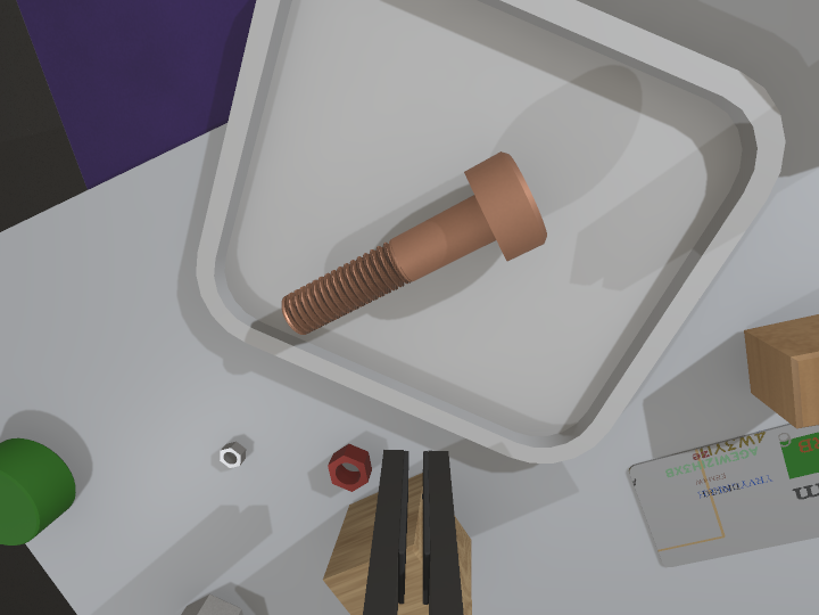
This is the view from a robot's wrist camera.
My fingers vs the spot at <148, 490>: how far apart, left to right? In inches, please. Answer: Close to 5.2 in to the left.
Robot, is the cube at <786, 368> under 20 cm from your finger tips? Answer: Yes
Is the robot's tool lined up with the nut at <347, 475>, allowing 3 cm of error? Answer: No
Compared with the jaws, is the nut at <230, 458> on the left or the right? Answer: left
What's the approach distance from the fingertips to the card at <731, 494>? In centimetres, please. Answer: Looks like 4.0 cm.
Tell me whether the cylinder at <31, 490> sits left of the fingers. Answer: Yes
